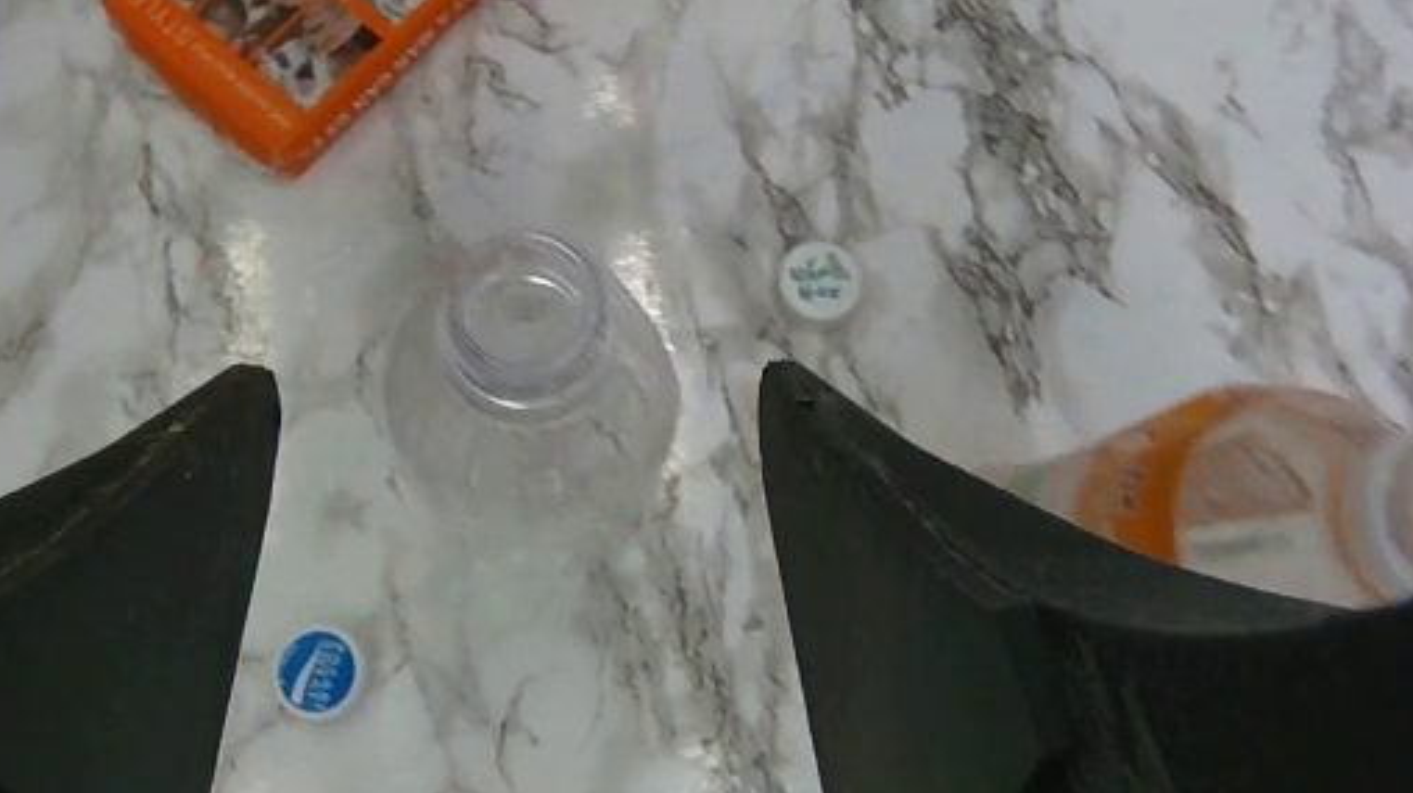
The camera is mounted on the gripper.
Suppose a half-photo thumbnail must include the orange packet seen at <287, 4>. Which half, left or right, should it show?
left

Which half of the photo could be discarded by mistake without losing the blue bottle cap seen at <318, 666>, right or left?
right

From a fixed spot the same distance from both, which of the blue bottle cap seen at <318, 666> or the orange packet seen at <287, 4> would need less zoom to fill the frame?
the orange packet

